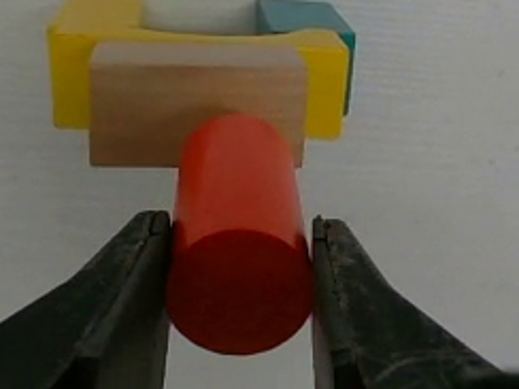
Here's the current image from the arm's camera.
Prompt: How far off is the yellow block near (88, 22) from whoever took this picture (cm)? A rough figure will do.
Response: 24 centimetres.

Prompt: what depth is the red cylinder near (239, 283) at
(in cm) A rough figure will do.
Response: 13 centimetres.

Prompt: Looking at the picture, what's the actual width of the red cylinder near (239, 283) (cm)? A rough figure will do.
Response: 2 centimetres.

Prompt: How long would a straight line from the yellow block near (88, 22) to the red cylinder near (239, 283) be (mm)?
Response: 128 millimetres.

